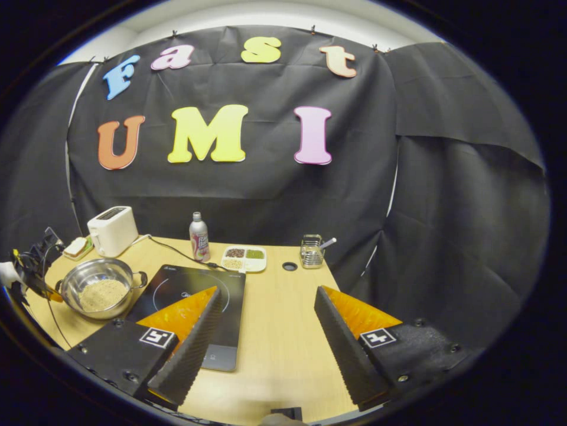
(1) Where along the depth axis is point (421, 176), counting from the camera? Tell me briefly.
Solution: The distance between the lens and point (421, 176) is 66.4 cm.
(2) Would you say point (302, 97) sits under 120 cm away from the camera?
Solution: Yep.
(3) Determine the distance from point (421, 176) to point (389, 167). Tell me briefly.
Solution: The straight-line distance between point (421, 176) and point (389, 167) is 18.3 cm.
